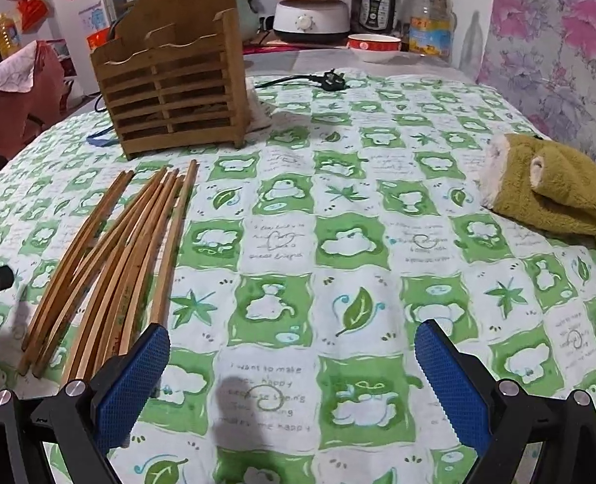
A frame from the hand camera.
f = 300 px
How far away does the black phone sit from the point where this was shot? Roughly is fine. Not in frame
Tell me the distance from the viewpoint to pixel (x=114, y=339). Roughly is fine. 138 millimetres
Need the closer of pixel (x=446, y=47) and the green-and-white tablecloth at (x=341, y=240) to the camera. The green-and-white tablecloth at (x=341, y=240)
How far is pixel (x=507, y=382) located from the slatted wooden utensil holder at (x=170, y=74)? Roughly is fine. 310 millimetres
